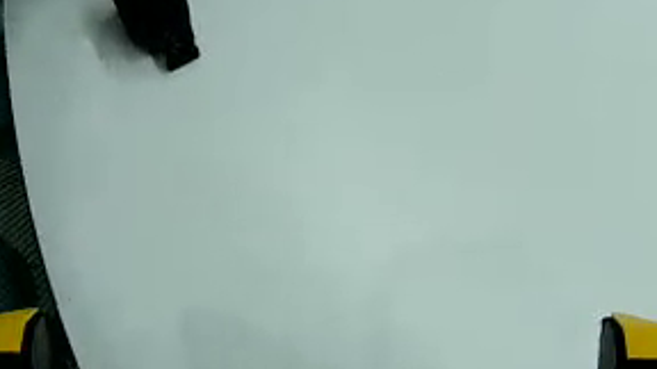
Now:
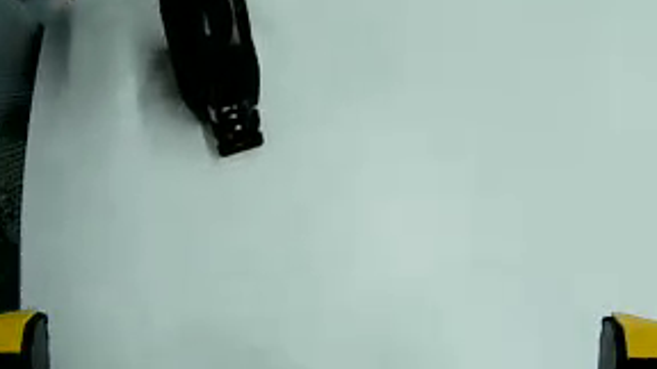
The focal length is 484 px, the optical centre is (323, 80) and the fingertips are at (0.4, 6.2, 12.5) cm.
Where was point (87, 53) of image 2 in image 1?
[45, 29]
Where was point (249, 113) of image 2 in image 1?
[185, 32]
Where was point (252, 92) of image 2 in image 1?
[184, 20]
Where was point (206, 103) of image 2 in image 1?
[151, 37]
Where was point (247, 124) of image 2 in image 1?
[185, 41]
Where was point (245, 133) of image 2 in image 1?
[185, 47]
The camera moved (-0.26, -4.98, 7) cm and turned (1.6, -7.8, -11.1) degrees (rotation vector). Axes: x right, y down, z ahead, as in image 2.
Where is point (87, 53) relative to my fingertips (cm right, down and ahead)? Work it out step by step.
In image 1: (45, 29)
Lens distortion: too large to triangulate
Estimated depth ~ 30.3 cm
Right of the camera ~ -16.1 cm
Down from the camera ~ -1.9 cm
From the fingertips = (right, down, depth) - fingertips = (-16.1, -1.9, 30.3) - (0.4, 6.2, 12.5) = (-16.5, -8.1, 17.8) cm
Between the fingers? no
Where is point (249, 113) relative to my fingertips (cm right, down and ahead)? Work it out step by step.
In image 1: (185, 32)
Lens distortion: small
Without the rotation = (185, 32) rotated by (-1.6, 7.8, 11.1) degrees = (264, 28)
Disparity in y = 28 - 113 = -85 px
Pixels from centre = 28 - 80 = -52 px
Depth = (focal length * move down - pixels from centre * move ahead) / disparity = (484 * (-4.98) - (-52) * 7) / (-85) = (-2410.32 - (-364)) / (-85) = -2046.32 / (-85) = 24.1 cm
Right of the camera = (x - centre x) * depth / focal length = (249 - 323) * 24.1 / 484 = -3.7 cm
Down from the camera = (y - centre y) * depth / focal length = (113 - 80) * 24.1 / 484 = 1.6 cm
From the fingertips = (right, down, depth) - fingertips = (-3.7, 1.6, 24.1) - (0.4, 6.2, 12.5) = (-4.1, -4.6, 11.6) cm
Between the fingers? no
